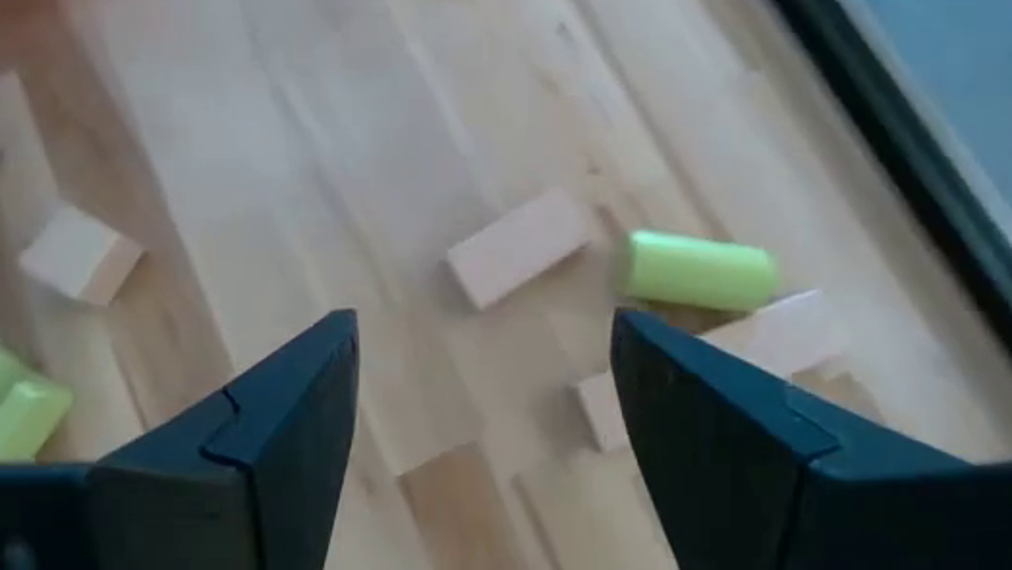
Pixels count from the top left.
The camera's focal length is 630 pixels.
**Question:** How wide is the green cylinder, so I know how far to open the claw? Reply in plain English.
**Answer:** The width across the green cylinder works out to 0.029 metres.

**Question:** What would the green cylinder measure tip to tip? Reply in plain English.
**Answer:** The longest visible dimension of the green cylinder is 0.065 metres.

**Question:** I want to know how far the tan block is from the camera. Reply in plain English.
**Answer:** The picture puts the tan block at a depth of 0.275 metres.

